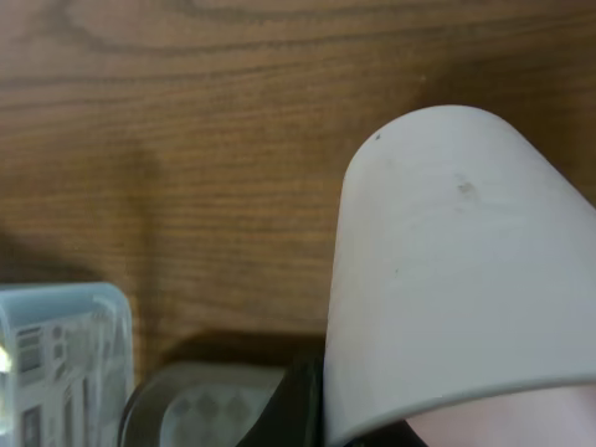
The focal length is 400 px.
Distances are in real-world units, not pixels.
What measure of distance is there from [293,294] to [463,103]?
0.361 feet

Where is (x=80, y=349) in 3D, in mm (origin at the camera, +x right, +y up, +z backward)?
(-100, -58, -192)

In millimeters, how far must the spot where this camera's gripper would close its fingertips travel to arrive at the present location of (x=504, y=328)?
43

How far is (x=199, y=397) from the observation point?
8.03 inches

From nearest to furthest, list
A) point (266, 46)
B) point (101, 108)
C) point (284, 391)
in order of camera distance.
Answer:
1. point (284, 391)
2. point (266, 46)
3. point (101, 108)

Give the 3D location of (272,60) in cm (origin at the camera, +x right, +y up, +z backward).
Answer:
(-1.2, 7.9, -19.6)

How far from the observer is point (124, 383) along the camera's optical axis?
21.4 cm

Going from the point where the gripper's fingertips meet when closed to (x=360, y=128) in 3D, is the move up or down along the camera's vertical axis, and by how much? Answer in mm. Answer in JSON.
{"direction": "up", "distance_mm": 76}

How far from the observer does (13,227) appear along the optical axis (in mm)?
274

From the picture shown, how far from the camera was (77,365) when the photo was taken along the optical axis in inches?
7.46

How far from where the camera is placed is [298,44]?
190 millimetres

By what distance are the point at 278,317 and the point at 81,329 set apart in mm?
92

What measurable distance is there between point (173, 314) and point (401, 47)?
171mm

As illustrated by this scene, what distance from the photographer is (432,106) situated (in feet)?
0.535

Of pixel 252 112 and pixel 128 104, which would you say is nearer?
pixel 252 112

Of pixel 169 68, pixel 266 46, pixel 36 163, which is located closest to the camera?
pixel 266 46

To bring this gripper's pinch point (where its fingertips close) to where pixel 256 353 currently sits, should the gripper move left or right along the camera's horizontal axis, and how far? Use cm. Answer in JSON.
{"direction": "left", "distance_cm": 2.5}

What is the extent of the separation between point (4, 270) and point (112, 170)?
112 millimetres

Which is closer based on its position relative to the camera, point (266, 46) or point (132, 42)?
point (266, 46)

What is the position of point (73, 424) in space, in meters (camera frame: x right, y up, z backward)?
(-0.099, -0.089, -0.184)

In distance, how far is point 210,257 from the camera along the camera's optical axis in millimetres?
207

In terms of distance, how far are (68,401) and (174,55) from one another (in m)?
0.177

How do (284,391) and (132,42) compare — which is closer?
(284,391)

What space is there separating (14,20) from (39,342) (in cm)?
22.9

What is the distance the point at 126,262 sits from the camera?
232 millimetres

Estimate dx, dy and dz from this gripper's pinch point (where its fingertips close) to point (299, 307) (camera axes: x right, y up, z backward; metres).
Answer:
(-0.005, -0.004, -0.090)

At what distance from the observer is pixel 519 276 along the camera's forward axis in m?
0.077
